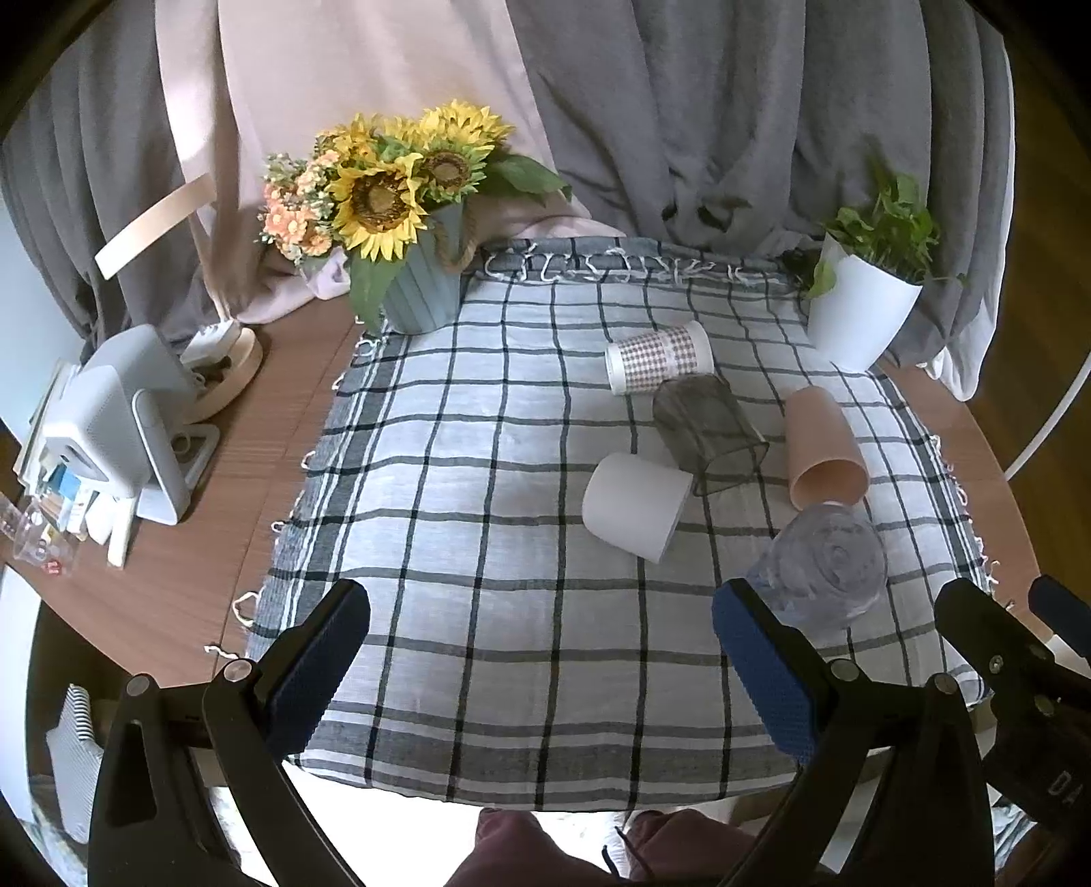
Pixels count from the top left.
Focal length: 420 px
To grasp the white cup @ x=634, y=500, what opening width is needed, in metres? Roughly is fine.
Approximately 0.07 metres.

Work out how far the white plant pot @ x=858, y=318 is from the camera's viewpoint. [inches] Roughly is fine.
Maybe 15 inches.

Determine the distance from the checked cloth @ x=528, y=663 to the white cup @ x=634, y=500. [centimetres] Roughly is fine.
That's roughly 13 centimetres.

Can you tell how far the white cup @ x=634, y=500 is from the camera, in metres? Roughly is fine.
Depth: 0.27 metres.

